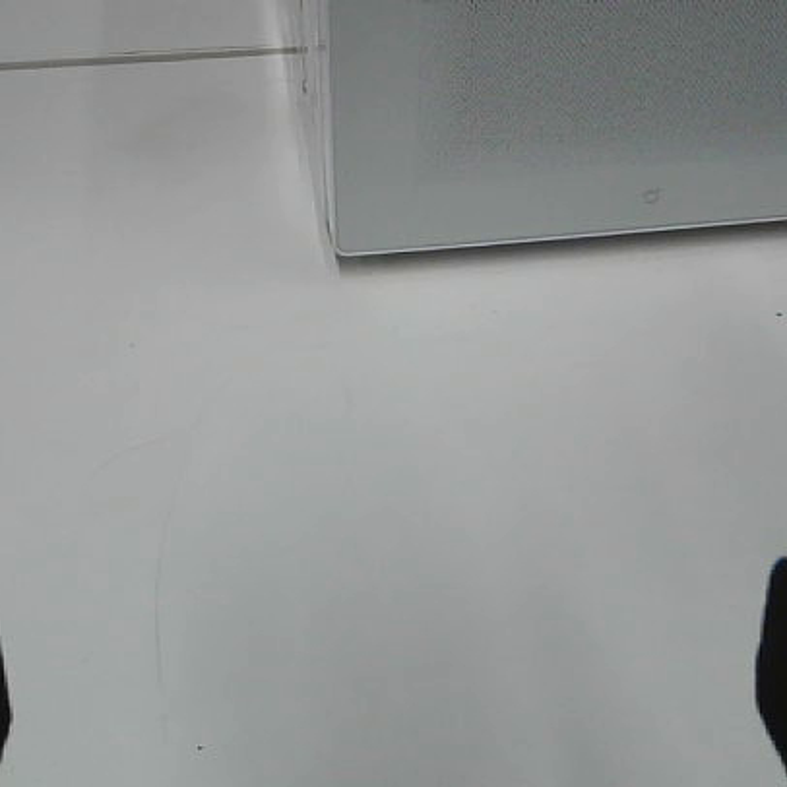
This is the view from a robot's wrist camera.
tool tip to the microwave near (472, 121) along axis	38.9 centimeters
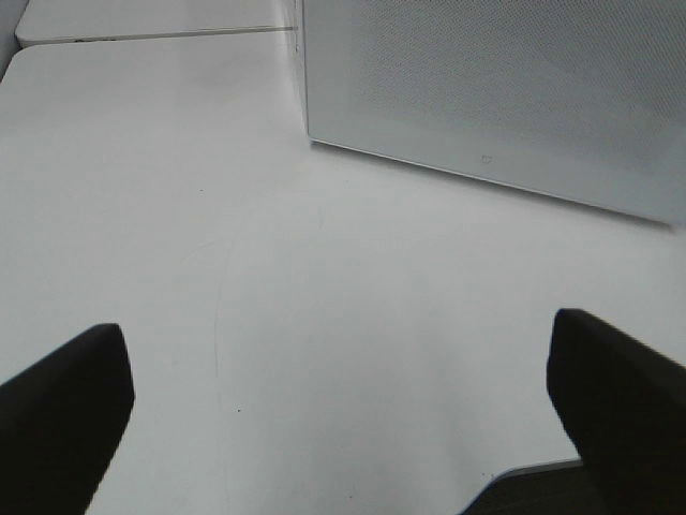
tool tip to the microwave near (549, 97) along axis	30.3 centimeters
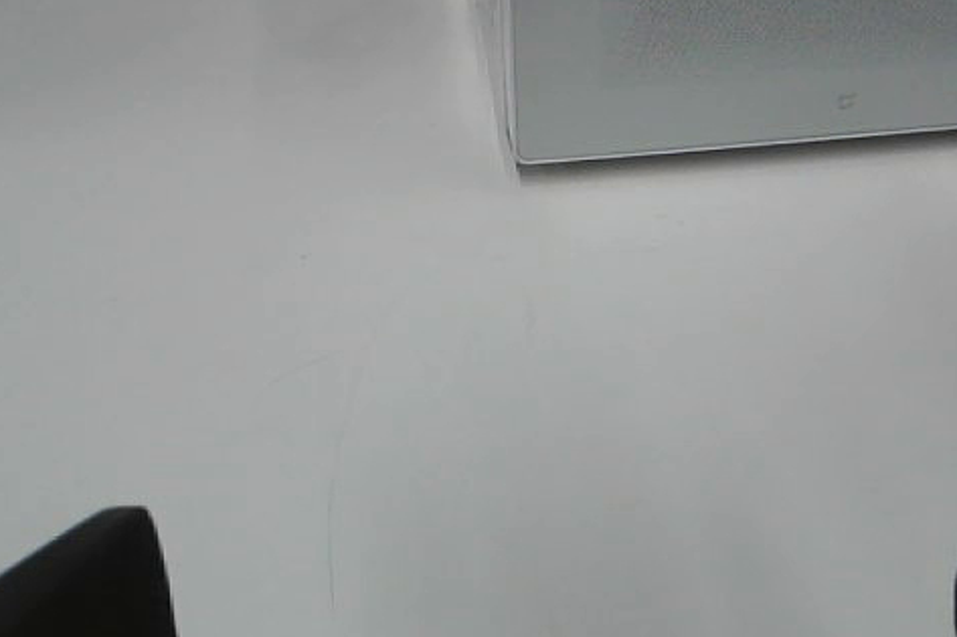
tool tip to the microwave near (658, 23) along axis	38.8 centimeters
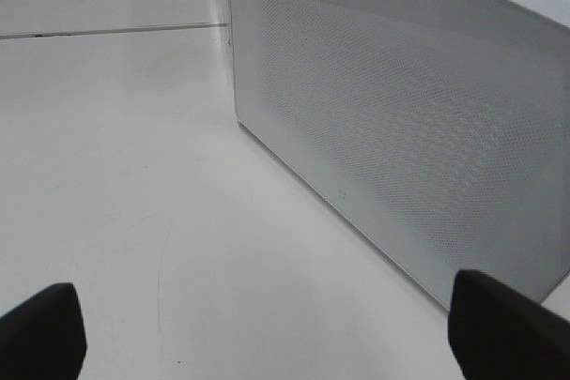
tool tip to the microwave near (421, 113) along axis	20.6 centimeters
